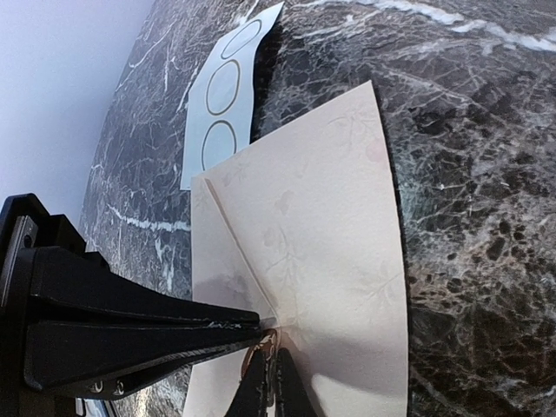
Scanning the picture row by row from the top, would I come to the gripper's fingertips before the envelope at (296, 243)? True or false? False
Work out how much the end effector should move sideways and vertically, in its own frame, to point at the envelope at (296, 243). 0.9 cm to the right, 3.1 cm up
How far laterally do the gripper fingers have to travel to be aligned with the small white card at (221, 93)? 2.6 cm to the left
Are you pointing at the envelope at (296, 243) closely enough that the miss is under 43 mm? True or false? True
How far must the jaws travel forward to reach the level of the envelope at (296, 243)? Around 2.7 cm
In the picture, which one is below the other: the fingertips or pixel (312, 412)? Pixel (312, 412)
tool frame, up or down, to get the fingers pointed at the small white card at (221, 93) Up
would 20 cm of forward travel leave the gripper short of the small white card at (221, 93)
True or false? False
